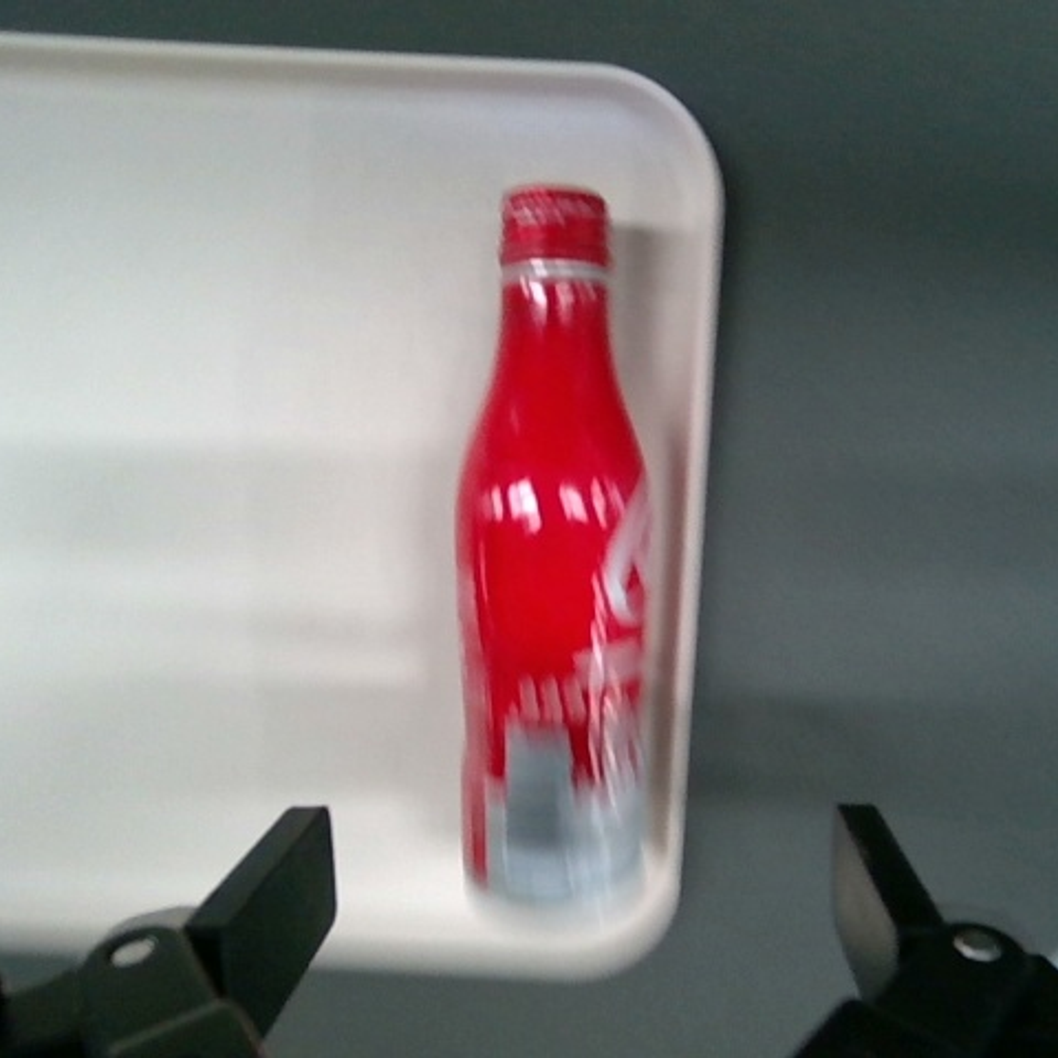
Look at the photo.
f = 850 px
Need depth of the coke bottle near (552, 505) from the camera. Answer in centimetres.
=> That's 21.2 cm.
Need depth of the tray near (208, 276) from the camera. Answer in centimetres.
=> That's 24.3 cm.
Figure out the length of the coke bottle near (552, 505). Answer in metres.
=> I'd say 0.189 m.
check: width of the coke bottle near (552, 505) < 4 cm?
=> No.
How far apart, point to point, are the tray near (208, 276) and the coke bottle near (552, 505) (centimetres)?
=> My estimate is 12.6 cm.
